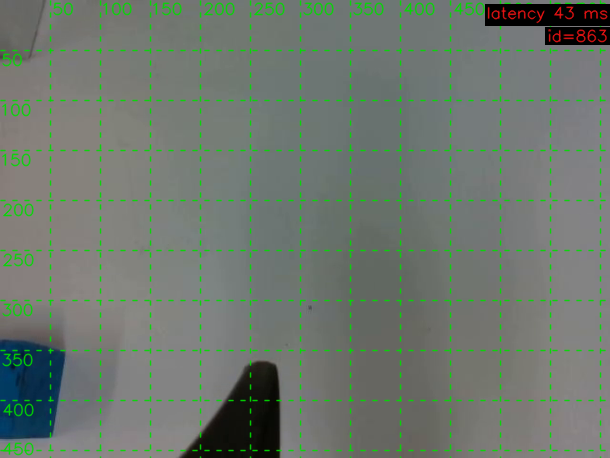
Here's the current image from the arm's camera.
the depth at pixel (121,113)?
around 15.9 in
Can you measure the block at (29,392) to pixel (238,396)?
around 10.1 in
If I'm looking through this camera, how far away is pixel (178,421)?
around 13.5 in
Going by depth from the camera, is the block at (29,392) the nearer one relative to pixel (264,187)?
yes
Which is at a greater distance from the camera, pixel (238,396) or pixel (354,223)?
pixel (354,223)
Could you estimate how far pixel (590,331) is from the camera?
around 14.0 in
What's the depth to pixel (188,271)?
around 14.5 in
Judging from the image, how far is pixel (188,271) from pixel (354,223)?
around 4.4 in
